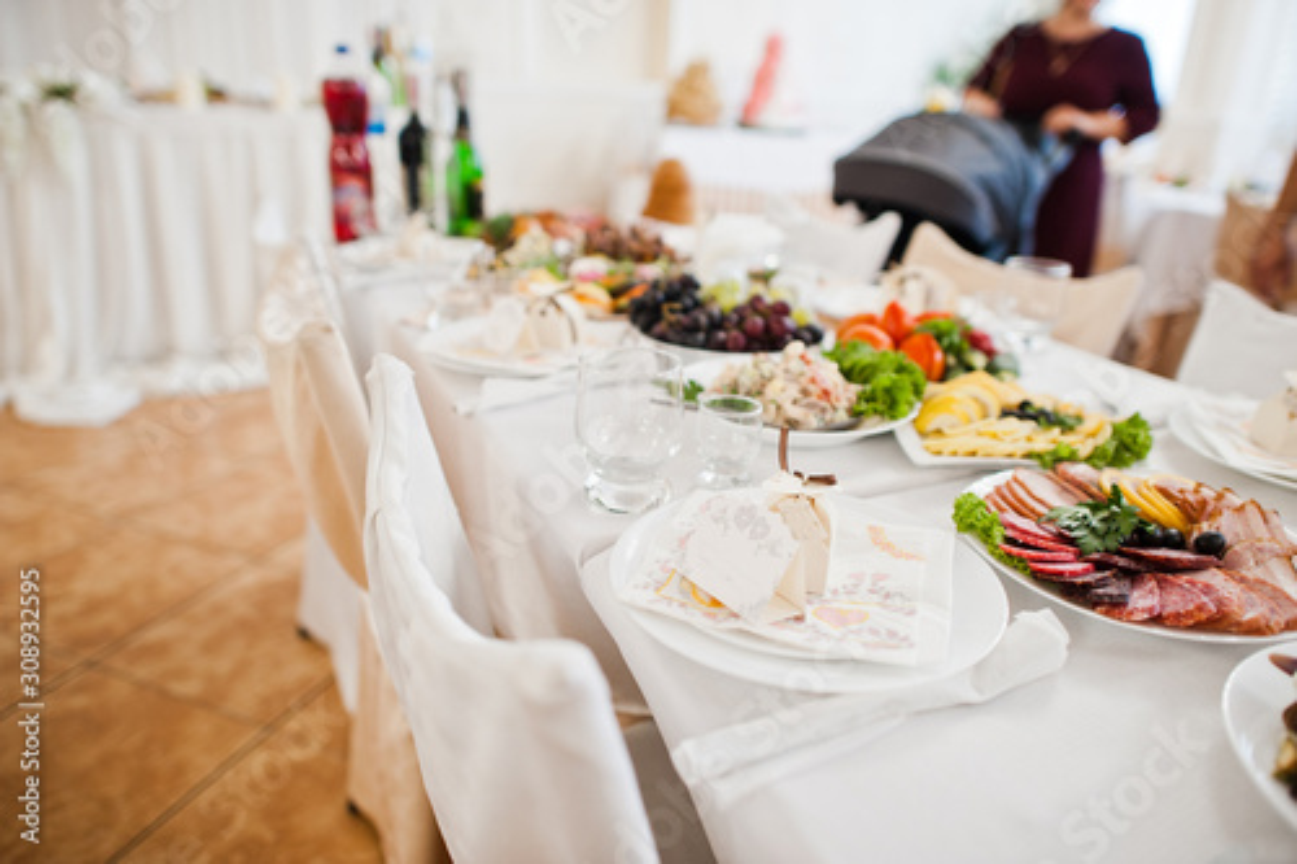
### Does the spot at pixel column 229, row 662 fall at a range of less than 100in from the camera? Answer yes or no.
Yes.

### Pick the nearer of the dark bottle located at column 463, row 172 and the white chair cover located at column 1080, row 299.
the white chair cover

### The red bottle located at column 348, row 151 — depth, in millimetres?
Maybe 1691mm.

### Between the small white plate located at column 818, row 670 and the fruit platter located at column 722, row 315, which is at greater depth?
The fruit platter is the more distant one.

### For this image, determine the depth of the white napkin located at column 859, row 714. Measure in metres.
About 0.625m from the camera.

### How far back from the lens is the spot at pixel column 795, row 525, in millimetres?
706mm, roughly.

